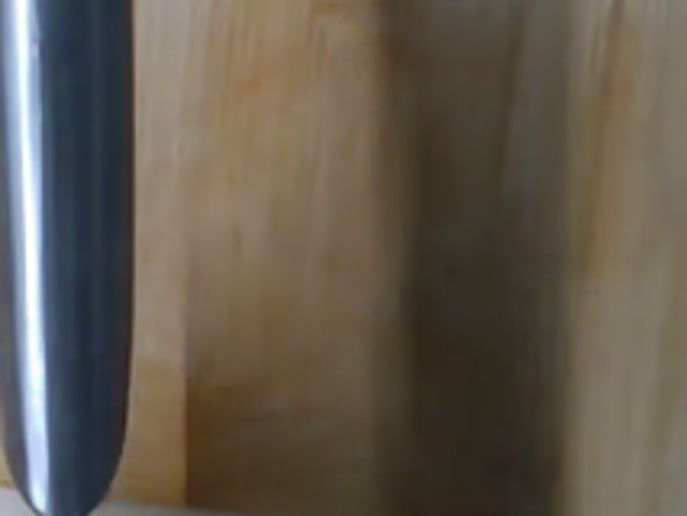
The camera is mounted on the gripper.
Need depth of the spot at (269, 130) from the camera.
29.9 cm.
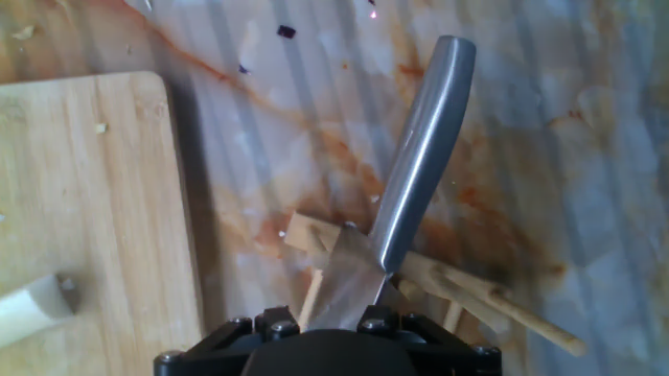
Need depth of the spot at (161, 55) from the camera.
29.5 cm.
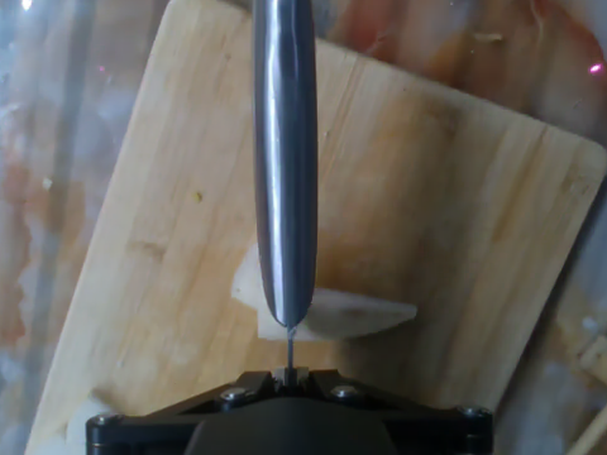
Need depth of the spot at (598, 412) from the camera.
33.2 cm.
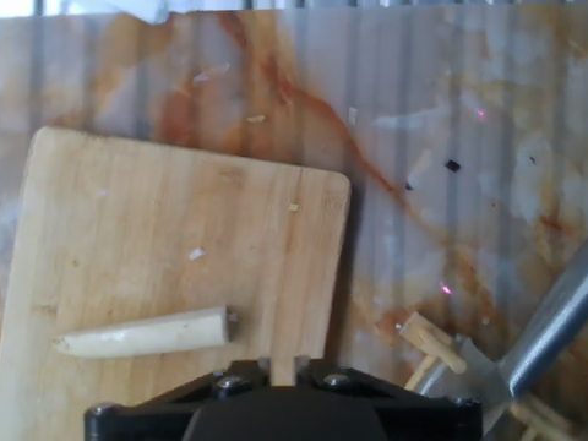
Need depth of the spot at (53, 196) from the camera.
40.5 cm.
